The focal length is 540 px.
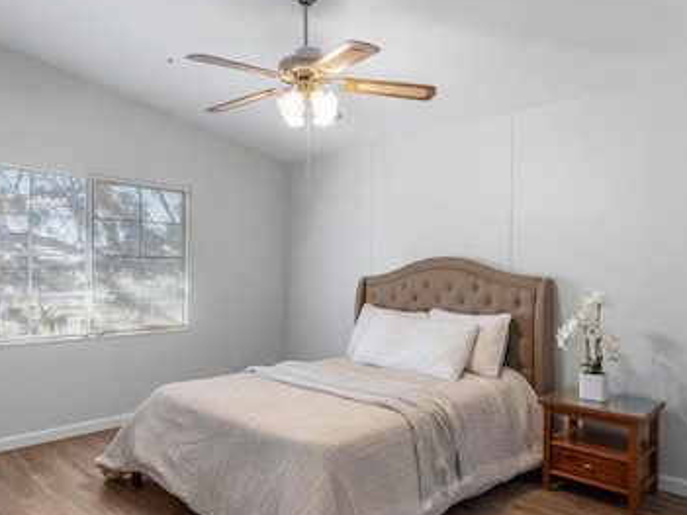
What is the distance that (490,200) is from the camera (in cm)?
392

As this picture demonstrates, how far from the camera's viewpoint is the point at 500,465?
10.0ft

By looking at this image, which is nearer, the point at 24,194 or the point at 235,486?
the point at 235,486

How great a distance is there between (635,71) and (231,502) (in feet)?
10.3

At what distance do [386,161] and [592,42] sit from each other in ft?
6.35

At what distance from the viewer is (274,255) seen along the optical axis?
542 cm

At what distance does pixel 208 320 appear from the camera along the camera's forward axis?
15.9 feet

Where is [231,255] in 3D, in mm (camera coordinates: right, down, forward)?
(-1056, -14, 5038)

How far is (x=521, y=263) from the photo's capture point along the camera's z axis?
376 centimetres

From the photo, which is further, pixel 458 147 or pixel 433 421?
pixel 458 147

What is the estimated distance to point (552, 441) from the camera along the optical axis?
10.3 feet

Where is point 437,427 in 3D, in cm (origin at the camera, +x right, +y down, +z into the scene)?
(47, 86, 273)

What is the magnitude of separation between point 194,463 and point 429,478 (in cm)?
115

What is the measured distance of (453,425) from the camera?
9.21 feet

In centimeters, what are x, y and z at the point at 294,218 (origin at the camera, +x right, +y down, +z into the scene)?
(-50, -39, 543)

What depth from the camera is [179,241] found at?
4703 millimetres

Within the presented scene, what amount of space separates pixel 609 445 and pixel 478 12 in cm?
243

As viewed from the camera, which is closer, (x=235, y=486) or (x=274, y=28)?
(x=235, y=486)

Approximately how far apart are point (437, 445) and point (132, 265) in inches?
115

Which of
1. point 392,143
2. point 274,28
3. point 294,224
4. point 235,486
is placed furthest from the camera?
point 294,224

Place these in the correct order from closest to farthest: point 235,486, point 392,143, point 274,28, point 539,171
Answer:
point 235,486 < point 274,28 < point 539,171 < point 392,143

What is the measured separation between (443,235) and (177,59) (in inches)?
89.7

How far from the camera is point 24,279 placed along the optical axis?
381 cm
